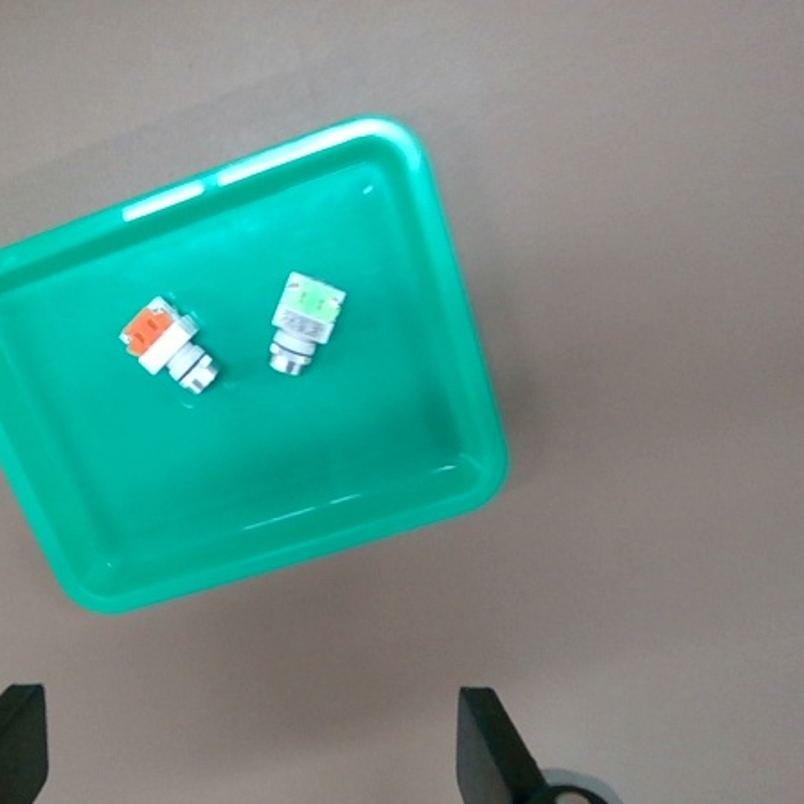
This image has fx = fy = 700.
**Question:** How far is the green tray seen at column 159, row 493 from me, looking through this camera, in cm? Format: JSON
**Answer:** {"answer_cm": 51.4}

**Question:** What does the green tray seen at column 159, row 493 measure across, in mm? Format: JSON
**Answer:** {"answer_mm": 325}

